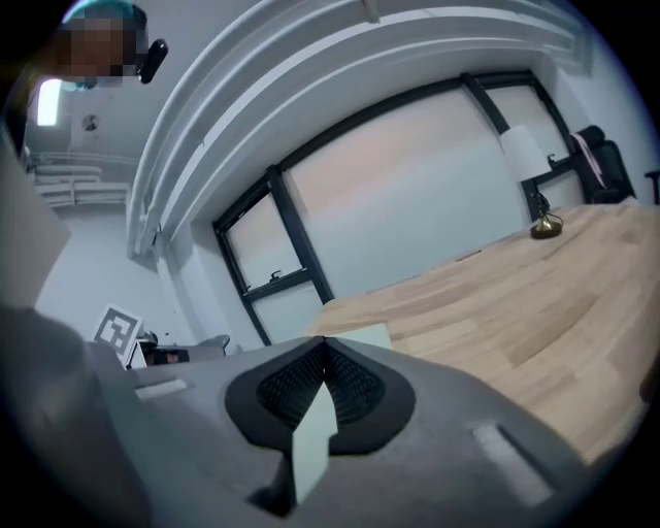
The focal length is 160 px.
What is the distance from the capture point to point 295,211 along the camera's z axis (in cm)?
108.4

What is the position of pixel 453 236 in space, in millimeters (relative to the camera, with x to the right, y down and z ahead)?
(749, -153, 795)

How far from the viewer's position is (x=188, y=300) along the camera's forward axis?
1.402 meters

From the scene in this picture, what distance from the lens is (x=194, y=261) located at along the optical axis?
3.964 ft

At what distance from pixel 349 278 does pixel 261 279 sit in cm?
82.0

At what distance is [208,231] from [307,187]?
109.5 cm

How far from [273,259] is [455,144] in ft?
5.067

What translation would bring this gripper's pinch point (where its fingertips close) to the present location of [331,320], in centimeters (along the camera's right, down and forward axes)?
(1.5, 16.0, 44.3)

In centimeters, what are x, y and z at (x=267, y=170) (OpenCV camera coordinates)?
(-46.2, -68.4, 102.9)

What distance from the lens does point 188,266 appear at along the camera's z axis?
1.279 m

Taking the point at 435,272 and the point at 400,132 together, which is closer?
the point at 435,272

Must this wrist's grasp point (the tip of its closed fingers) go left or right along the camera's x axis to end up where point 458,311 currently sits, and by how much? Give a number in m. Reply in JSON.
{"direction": "right", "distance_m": 0.291}

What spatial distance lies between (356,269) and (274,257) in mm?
678

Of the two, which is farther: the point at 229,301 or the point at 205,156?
the point at 229,301

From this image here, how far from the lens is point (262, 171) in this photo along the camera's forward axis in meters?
1.039

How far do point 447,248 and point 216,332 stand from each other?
210.9cm

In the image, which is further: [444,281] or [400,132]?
[400,132]

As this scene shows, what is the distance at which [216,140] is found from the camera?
72.4 cm

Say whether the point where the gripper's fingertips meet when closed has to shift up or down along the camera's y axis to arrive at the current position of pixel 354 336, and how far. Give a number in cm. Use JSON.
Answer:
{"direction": "down", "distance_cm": 10.0}

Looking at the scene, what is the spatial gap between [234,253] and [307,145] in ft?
3.864

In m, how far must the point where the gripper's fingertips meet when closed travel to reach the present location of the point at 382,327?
0.231

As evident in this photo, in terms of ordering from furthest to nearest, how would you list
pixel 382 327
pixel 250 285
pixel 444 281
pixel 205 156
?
pixel 250 285
pixel 205 156
pixel 444 281
pixel 382 327

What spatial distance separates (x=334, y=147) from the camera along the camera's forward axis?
0.922 metres

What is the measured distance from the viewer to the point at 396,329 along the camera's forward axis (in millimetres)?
341

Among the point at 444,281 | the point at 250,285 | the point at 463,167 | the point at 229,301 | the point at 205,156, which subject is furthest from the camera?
the point at 250,285

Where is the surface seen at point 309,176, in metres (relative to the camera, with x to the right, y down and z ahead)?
(-0.138, -0.604, 1.024)

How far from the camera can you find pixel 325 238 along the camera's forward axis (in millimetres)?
1082
